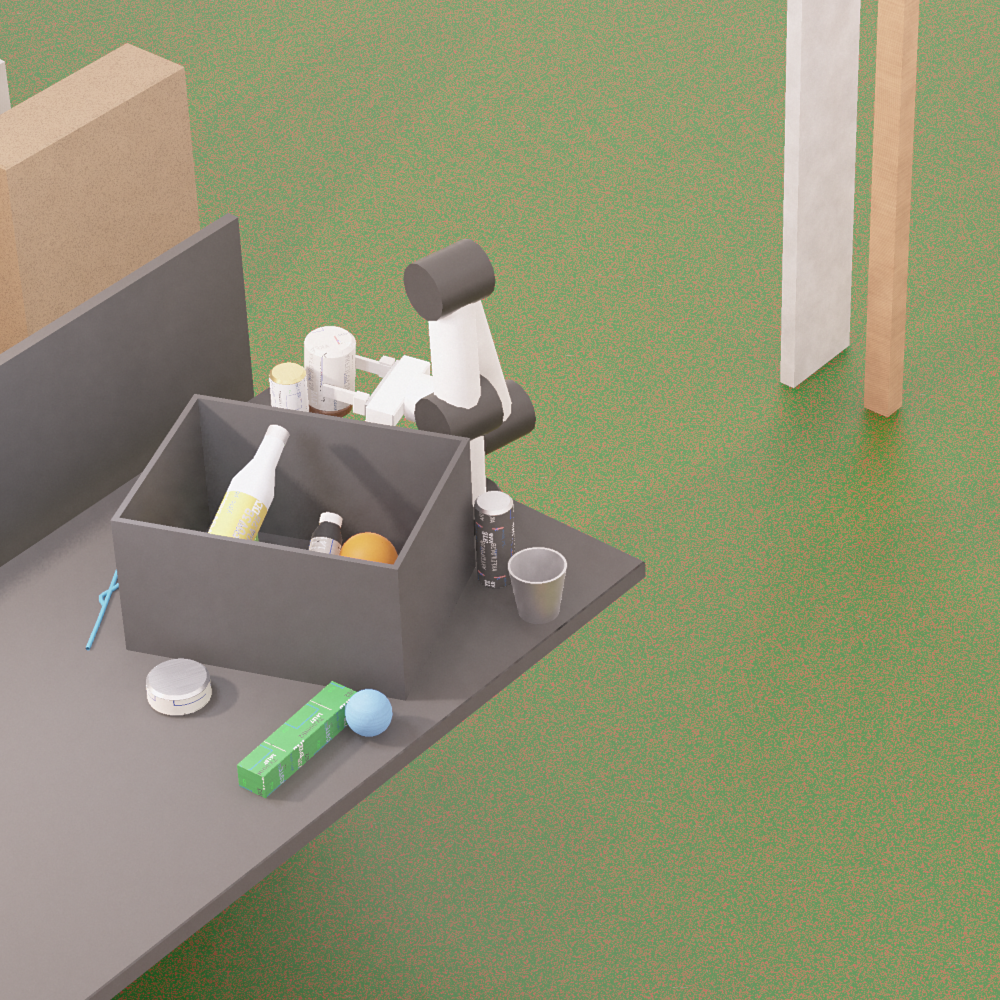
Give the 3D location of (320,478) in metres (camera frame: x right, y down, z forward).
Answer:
(-0.248, -0.030, 4.940)

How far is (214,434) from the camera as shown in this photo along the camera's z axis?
4.953 meters

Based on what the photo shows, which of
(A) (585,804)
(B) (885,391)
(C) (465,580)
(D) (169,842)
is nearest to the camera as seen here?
(D) (169,842)

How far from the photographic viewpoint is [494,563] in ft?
16.033

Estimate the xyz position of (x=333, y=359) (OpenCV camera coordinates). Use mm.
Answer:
(-239, -202, 5128)

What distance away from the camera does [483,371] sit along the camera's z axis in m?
4.965

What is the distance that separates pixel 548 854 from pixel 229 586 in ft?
3.185

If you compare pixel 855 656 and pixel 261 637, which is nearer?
pixel 261 637

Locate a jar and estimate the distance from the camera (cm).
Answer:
[329, 368], 513.7 cm

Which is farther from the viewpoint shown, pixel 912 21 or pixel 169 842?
pixel 912 21

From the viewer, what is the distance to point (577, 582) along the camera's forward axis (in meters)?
4.923

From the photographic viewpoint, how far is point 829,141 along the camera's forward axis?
6.203 meters

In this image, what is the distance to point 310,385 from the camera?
16.968 feet

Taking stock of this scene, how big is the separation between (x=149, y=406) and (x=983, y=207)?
226.9 centimetres

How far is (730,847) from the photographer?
5.466 m

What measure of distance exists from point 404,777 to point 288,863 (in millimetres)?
260

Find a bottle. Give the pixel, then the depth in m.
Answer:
(251, 490), 4.775 m

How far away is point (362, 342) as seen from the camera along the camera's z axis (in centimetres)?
659.8

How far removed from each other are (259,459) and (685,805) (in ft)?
3.586
